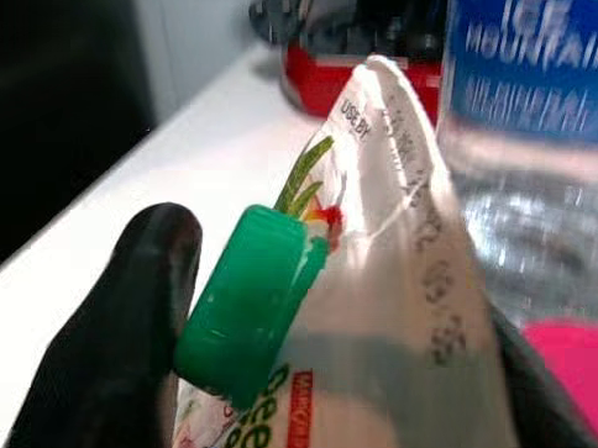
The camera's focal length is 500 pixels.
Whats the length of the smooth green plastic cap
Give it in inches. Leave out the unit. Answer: 1.3
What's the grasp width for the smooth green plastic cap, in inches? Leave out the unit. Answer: 0.6
